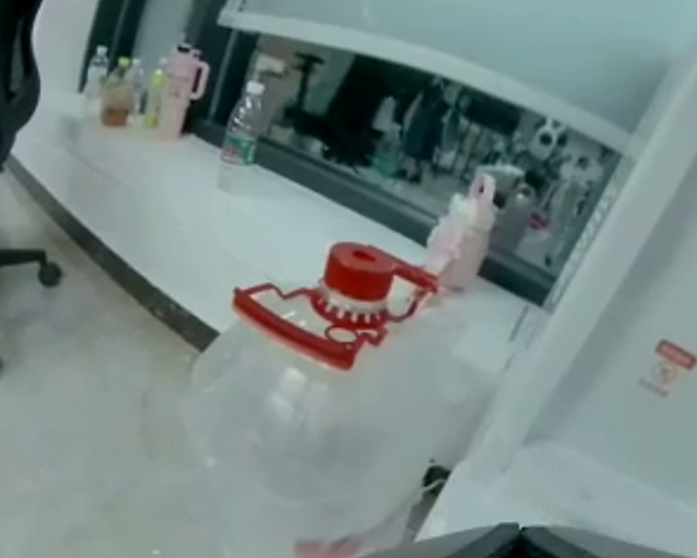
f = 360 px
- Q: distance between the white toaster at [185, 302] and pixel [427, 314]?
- No white toaster in this image.
- In the actual world, pixel [420, 248] is how far from the red cap at [359, 274]?
- 0.54 meters.
- Taking depth into account, what's the distance between pixel [288, 352] and pixel [342, 449]?
- 0.10 meters.
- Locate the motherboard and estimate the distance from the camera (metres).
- Motherboard not visible.
- Distance from camera: which is greater, pixel [250, 167] or pixel [292, 136]?
- Pixel [292, 136].
